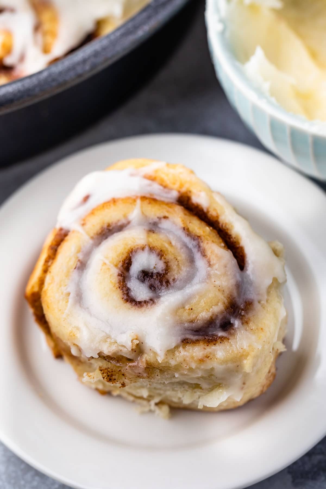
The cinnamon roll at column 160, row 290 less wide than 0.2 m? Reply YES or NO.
YES.
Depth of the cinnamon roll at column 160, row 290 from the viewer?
0.301 m.
